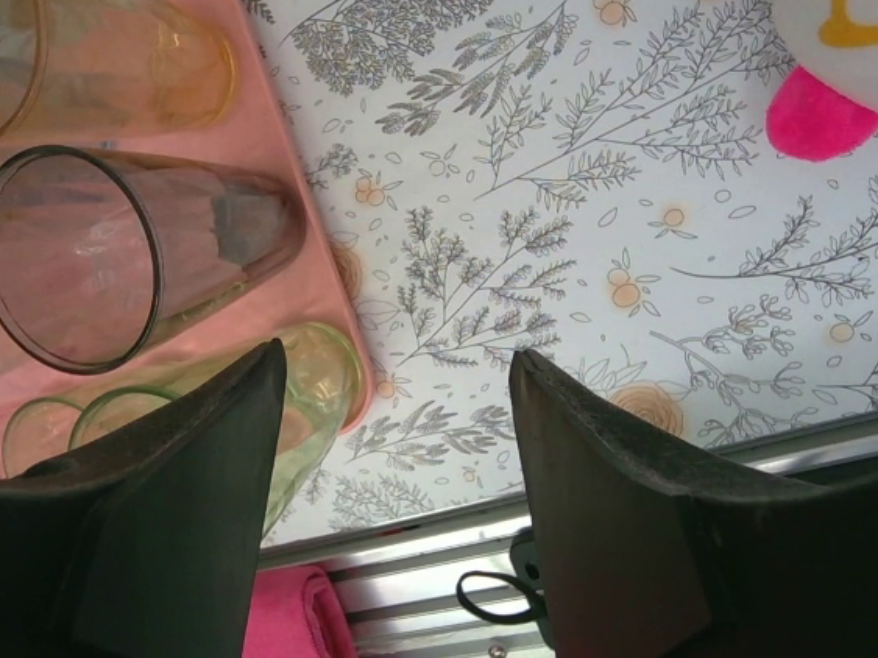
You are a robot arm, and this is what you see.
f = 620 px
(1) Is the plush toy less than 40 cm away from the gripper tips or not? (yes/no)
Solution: Yes
